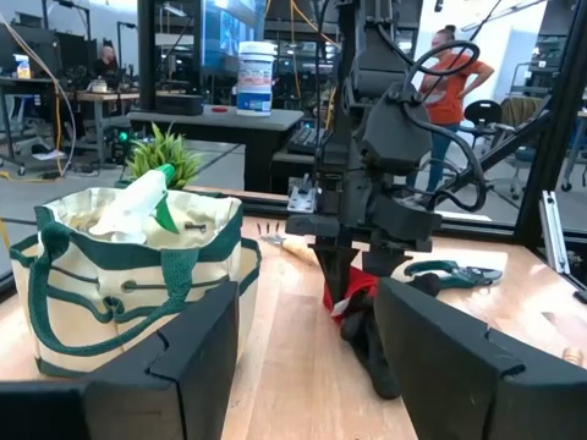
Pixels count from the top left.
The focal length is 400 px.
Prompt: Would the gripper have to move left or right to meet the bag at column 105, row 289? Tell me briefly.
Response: Going by the photo, left.

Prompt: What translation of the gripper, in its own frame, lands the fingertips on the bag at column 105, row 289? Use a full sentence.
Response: It's 11.3 cm to the left, 6.9 cm down and 12.5 cm forward in the gripper's frame.

